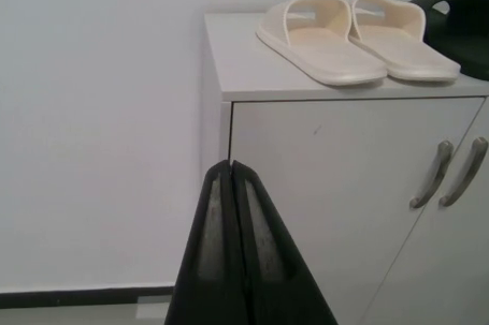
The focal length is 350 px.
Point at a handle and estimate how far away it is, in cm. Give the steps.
Location: (478, 149)
Edges: (446, 206), (485, 139)
Span in the image = √((485 - 446)² + (206 - 139)²) = 78 px
True span ≈ 7.5 cm
Depth = focal length × true span / span in the image = 350 × 7.5 / 78 = 33.7 cm
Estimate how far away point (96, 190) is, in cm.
60.8
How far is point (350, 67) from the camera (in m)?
0.268
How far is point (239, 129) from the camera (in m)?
0.279
